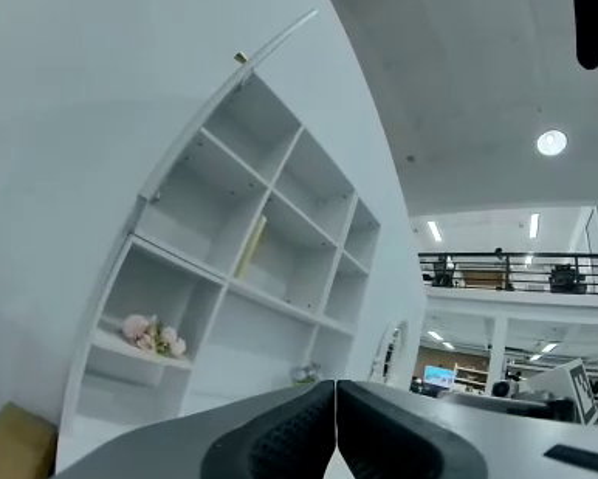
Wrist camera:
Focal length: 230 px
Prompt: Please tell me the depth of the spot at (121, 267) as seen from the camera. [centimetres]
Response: roughly 65.7 centimetres

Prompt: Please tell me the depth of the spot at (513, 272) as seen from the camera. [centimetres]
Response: roughly 327.5 centimetres

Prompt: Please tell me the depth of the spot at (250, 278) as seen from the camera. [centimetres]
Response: roughly 97.4 centimetres

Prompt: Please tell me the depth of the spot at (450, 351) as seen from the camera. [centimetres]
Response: roughly 550.7 centimetres

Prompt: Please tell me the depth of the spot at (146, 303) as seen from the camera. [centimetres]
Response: roughly 69.3 centimetres

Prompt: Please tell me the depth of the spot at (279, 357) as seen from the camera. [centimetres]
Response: roughly 104.0 centimetres

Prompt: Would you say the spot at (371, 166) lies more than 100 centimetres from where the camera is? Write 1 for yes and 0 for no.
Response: 1

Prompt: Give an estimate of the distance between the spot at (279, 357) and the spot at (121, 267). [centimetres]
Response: roughly 77.0 centimetres

